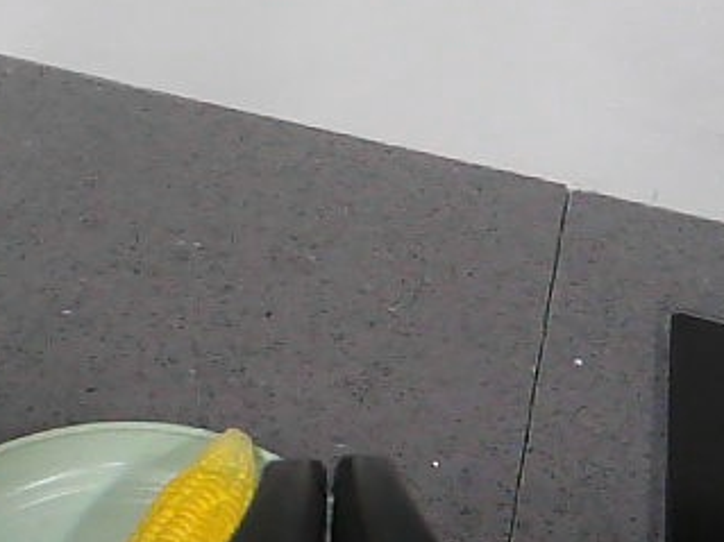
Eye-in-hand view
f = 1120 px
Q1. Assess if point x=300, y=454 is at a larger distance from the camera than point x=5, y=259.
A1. No

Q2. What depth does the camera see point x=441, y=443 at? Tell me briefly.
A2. 0.487 m.

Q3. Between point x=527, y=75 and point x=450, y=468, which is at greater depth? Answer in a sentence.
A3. I'd go with point x=527, y=75.

